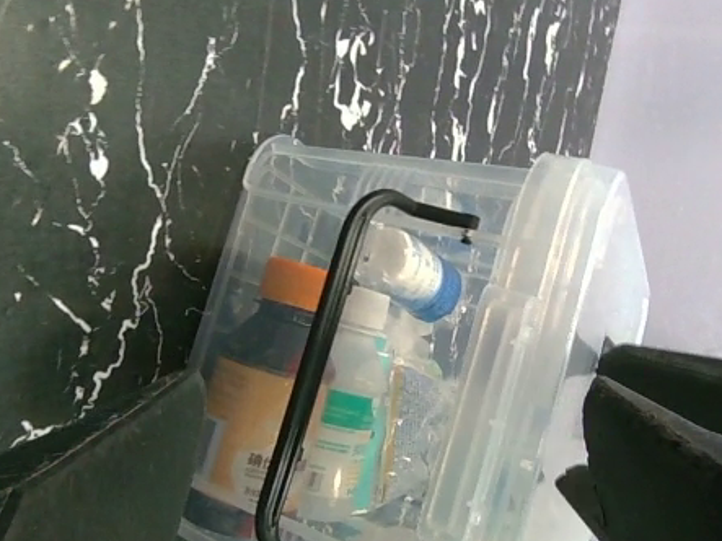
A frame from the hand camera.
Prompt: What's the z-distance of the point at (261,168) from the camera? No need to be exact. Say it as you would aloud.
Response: Two hundred thirty-five millimetres.

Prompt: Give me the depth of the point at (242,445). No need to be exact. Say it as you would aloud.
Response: Two hundred nineteen millimetres.

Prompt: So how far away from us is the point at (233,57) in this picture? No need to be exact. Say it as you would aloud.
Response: Two hundred twenty-seven millimetres.

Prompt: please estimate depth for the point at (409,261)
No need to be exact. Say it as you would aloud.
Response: One hundred eighty-seven millimetres.

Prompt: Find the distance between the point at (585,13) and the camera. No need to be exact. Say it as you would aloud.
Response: Six hundred two millimetres.

